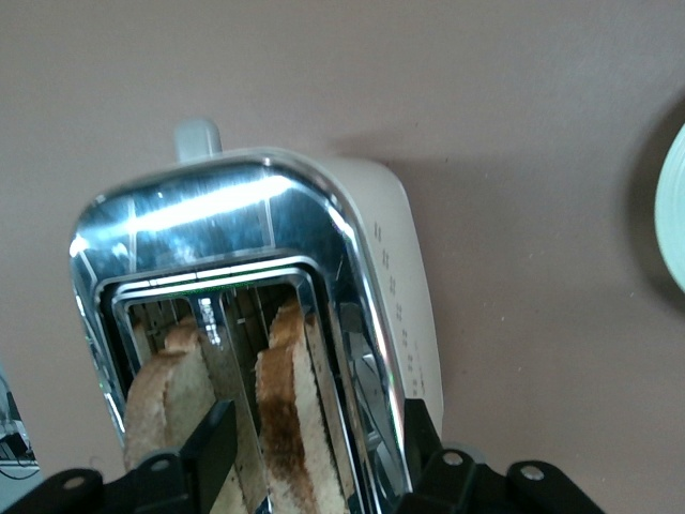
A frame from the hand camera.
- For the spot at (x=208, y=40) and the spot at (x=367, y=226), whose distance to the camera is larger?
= spot at (x=208, y=40)
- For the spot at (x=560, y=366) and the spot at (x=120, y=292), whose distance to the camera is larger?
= spot at (x=560, y=366)
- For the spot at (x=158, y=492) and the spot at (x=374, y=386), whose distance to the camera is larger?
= spot at (x=374, y=386)
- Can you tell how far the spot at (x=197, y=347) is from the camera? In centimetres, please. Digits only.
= 18.2
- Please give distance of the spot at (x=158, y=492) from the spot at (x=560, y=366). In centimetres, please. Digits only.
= 31.9
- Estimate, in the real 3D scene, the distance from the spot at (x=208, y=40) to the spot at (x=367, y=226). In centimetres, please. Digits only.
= 26.7
